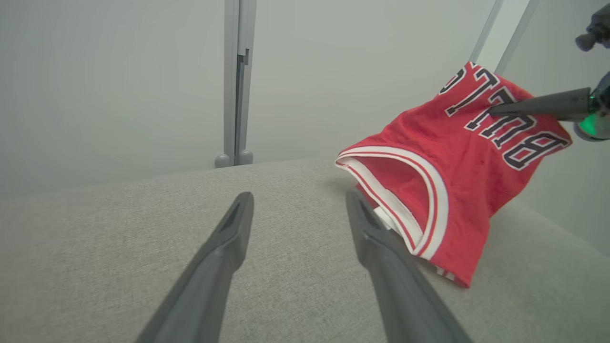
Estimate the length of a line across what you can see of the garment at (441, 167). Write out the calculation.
True span ~ 19.8 cm
Opposite edges: (396, 231), (504, 79)
Span in the image = sqrt((504 - 396)**2 + (231 - 79)**2) = 186 px
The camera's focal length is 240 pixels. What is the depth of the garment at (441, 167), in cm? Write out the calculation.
Distance from the camera = focal length * true span / span in the image = 240 * 19.8 / 186 = 25.5 cm
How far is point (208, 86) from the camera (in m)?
0.53
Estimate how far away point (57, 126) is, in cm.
41.2
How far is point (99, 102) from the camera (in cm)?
43.1
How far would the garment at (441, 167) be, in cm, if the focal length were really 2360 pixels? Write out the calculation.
Distance from the camera = focal length * true span / span in the image = 2360 * 19.8 / 186 = 251.2 cm
